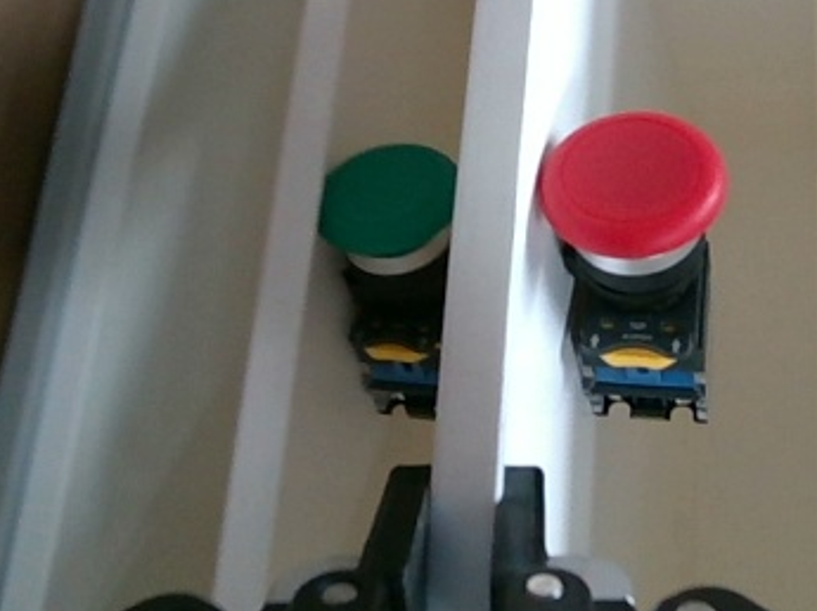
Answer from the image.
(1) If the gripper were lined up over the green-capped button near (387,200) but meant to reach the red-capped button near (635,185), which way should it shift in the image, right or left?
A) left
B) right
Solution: B
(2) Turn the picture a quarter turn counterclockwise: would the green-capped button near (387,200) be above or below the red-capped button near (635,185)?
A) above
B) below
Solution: B
